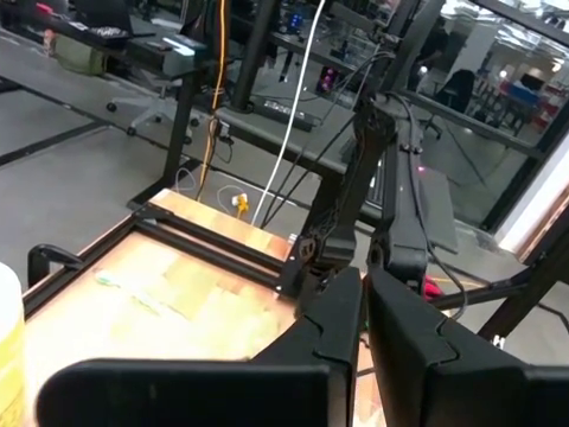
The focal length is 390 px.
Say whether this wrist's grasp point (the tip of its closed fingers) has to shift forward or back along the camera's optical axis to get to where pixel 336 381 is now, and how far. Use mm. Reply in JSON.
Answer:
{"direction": "back", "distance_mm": 71}

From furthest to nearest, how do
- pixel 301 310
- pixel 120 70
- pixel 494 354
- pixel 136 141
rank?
pixel 120 70 > pixel 136 141 > pixel 301 310 > pixel 494 354

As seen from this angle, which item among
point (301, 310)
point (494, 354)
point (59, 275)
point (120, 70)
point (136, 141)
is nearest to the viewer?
point (494, 354)

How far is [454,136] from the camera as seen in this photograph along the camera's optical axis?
11.405 ft

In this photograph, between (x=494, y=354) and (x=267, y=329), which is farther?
(x=267, y=329)

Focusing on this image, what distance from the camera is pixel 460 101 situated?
11.178ft

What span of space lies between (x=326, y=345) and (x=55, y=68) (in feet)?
13.33

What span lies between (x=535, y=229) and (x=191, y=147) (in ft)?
10.00

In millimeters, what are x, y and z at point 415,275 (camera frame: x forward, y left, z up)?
(503, -177, -84)

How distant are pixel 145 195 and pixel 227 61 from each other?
0.95 m

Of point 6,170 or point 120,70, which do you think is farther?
point 120,70

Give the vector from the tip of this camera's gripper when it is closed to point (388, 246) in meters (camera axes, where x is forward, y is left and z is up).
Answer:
(0.397, -0.118, -0.024)

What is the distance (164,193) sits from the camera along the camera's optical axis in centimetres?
92.2

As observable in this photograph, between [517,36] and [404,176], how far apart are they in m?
3.43

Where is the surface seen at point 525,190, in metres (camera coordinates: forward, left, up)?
(3.263, -2.190, 0.211)

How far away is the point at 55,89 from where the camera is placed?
10.154ft

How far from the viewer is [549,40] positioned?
2981mm

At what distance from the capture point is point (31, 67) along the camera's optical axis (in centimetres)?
329.6

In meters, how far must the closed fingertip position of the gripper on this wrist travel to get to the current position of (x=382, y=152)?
0.54

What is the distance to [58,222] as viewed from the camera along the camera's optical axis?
1970 mm

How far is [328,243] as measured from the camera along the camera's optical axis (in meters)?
0.70

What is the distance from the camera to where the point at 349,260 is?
0.71 metres

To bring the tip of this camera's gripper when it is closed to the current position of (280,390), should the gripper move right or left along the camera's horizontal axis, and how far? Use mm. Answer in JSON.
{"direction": "left", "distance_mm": 22}

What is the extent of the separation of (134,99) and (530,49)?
338.4 cm

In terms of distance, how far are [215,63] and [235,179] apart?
0.83 meters

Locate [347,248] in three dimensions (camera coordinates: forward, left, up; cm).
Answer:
(69.9, -11.8, -6.5)
